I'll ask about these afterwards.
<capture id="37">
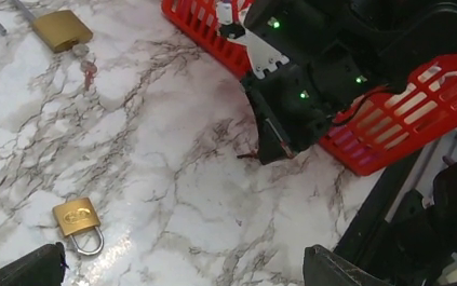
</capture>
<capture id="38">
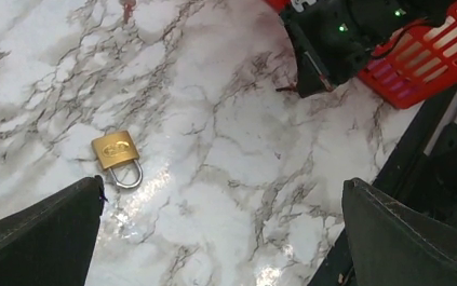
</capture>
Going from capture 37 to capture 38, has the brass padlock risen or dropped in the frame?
Risen
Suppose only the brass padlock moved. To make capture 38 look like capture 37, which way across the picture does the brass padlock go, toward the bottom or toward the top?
Toward the bottom
